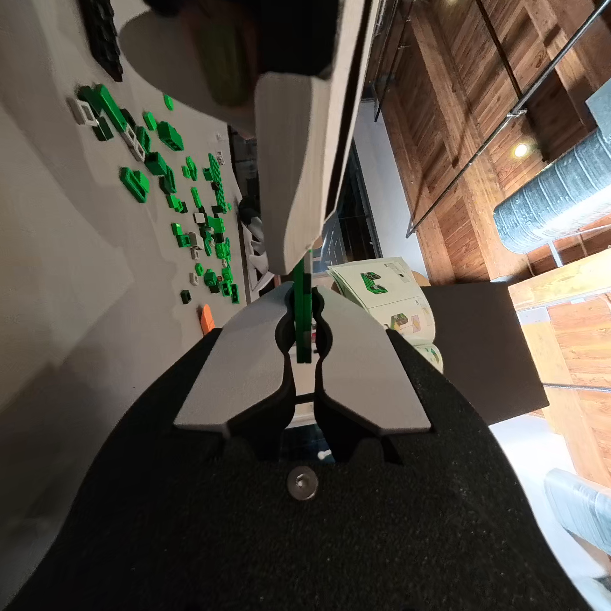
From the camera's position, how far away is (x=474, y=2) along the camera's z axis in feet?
9.740

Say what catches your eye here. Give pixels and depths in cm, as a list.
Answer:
- orange brick separator [206,319]: 19.8 cm

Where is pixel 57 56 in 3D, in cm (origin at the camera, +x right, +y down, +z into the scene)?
(-9.1, -9.1, 9.4)

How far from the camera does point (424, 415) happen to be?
0.066m

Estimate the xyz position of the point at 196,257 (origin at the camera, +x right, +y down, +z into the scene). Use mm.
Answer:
(-87, -39, 206)

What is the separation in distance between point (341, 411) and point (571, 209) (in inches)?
91.44

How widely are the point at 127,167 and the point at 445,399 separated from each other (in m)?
0.163

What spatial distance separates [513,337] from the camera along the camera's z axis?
1.868 feet

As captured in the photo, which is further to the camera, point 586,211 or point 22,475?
point 586,211

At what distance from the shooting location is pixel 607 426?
2294 millimetres

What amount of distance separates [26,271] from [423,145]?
542.7cm

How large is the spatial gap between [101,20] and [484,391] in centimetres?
66.0

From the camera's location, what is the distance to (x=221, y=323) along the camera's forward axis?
0.255 meters

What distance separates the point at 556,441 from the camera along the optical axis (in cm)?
243.1

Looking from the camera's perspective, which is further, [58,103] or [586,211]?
[586,211]

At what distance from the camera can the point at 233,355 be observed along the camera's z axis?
0.083 meters

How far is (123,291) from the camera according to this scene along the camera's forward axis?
0.112 meters

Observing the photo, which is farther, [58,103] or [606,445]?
[606,445]
